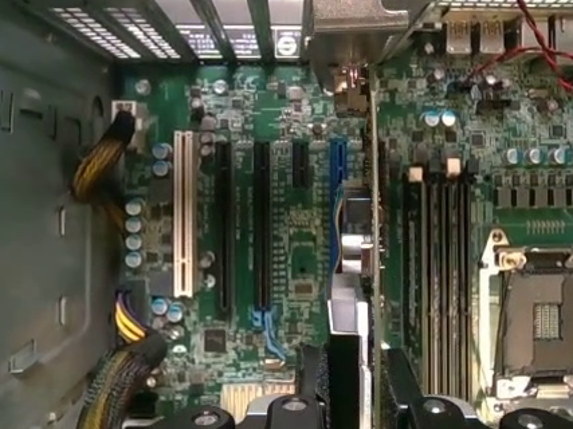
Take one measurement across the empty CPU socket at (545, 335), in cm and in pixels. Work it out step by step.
Real span ≈ 6.0 cm
Opposite edges: (544, 377), (549, 269)
Span in the image = √((549 - 544)² + (377 - 269)²) = 108 px
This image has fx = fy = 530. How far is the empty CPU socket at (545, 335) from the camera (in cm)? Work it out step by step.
Depth = focal length × real span / span in the image = 530 × 6.0 / 108 = 29.4 cm
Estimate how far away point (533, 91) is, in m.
0.294
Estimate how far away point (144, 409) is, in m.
0.278
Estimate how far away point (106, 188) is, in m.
0.270
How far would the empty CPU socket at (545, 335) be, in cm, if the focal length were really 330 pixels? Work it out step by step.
Depth = focal length × real span / span in the image = 330 × 6.0 / 108 = 18.3 cm
